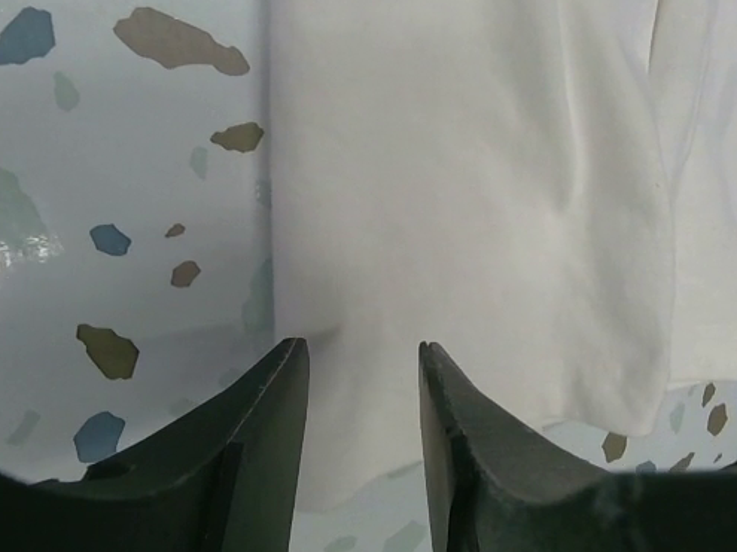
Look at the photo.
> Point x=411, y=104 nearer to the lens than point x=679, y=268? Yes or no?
Yes.
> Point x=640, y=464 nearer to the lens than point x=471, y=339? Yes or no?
No.
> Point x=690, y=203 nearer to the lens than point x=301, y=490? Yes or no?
No.
